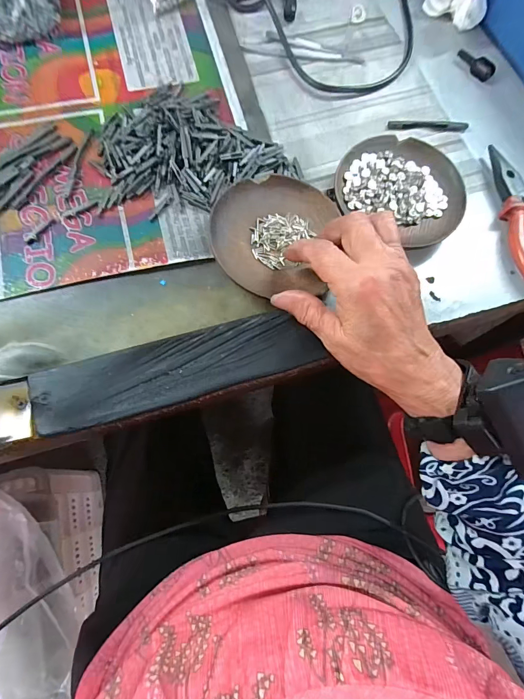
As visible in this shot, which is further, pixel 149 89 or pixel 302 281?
pixel 149 89

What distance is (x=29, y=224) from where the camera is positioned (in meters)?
0.301

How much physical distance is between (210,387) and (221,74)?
326mm

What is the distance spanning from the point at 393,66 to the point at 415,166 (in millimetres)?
142

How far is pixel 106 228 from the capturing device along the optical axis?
1.010 feet

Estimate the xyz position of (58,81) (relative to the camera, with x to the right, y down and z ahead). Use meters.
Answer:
(-0.199, -0.255, 0.364)

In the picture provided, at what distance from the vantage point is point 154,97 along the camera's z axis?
0.355 metres

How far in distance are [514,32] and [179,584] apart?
645 millimetres

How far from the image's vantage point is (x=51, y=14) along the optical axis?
38.0 centimetres

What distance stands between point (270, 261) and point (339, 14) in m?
0.327

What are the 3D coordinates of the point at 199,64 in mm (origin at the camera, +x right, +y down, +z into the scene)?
(-65, -282, 387)

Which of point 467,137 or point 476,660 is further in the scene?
point 467,137

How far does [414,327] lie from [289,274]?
0.110 m

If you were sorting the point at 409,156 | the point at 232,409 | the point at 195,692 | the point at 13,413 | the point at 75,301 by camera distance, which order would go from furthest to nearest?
the point at 232,409 → the point at 409,156 → the point at 75,301 → the point at 13,413 → the point at 195,692

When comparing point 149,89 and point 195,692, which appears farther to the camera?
point 149,89

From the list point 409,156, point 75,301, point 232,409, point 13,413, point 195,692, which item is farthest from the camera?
point 232,409

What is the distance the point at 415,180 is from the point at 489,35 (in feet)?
0.769

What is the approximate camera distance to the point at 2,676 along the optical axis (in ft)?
1.123

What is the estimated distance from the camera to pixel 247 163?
336 millimetres

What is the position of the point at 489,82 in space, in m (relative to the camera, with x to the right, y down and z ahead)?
(0.234, -0.272, 0.410)

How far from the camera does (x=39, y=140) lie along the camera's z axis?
331mm

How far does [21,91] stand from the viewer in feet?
1.167

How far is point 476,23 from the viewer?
17.11 inches
